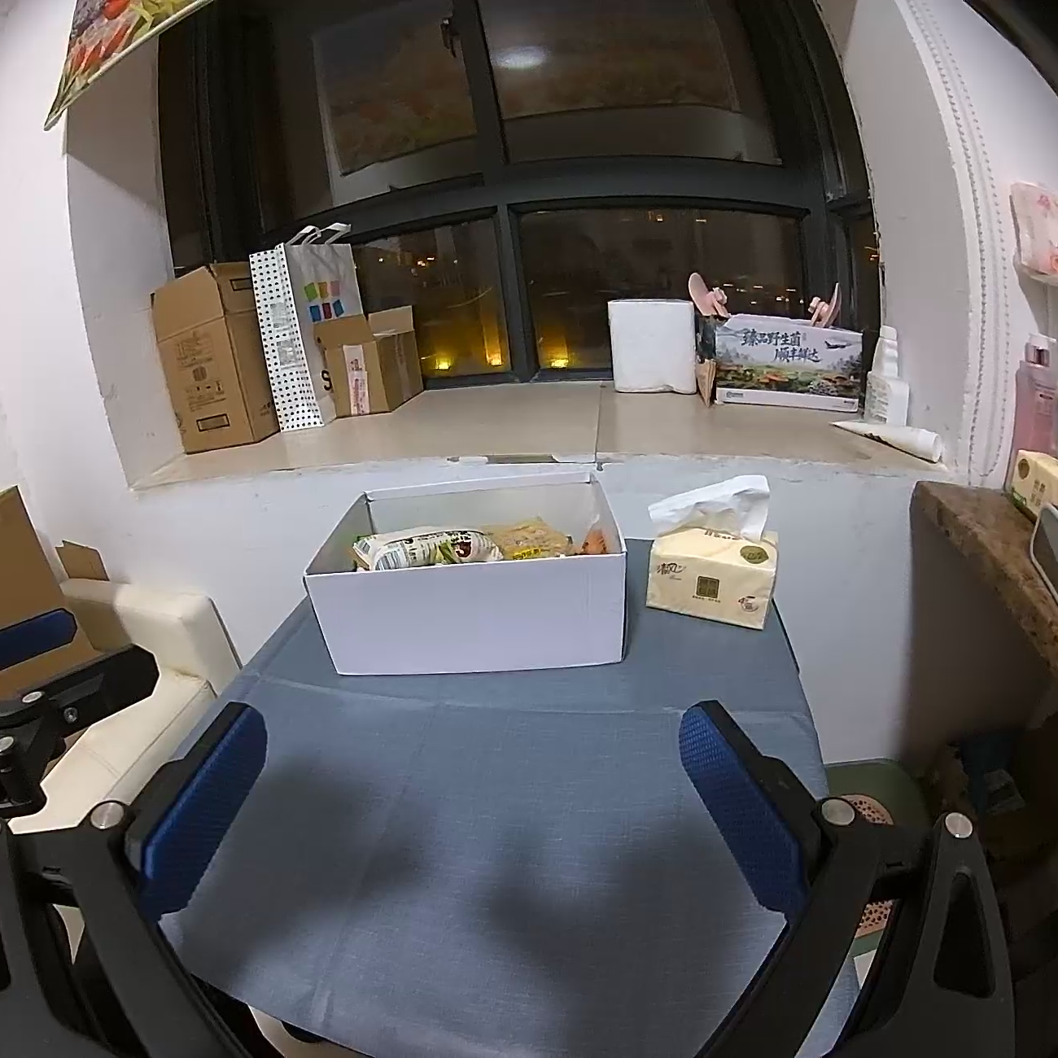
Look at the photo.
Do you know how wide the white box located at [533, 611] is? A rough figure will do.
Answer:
The span of the white box located at [533, 611] from edge to edge is 28 cm.
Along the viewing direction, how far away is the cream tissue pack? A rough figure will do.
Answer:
The cream tissue pack is at a depth of 45 cm.
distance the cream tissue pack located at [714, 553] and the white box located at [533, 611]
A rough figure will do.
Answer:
Straight-line distance, the cream tissue pack located at [714, 553] to the white box located at [533, 611]: 19 cm.
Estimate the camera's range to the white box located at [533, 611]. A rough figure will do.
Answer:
In this image, the depth of the white box located at [533, 611] is roughly 43 cm.
